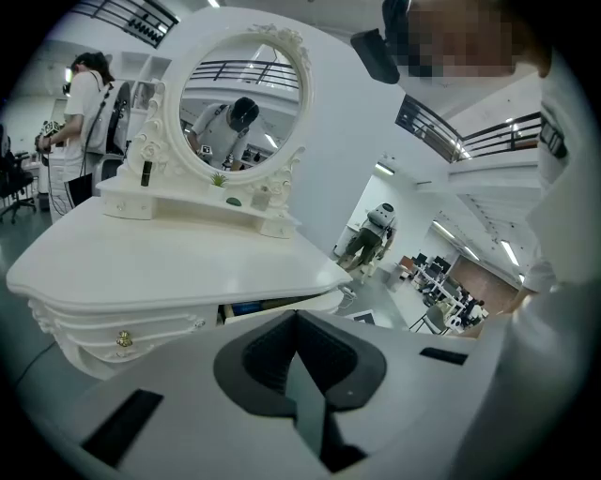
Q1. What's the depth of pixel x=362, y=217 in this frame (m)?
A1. Somewhere near 3.34 metres.

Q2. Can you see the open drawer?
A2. Yep

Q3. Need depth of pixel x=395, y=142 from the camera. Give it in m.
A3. It's about 1.92 metres away.

